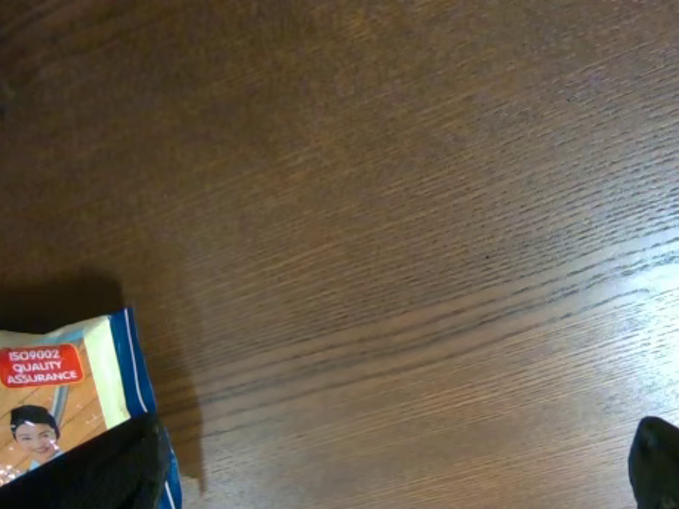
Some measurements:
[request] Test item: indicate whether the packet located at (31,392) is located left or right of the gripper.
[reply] left
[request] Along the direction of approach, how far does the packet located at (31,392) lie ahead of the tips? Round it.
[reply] 8 cm
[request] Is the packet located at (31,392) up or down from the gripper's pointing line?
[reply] down
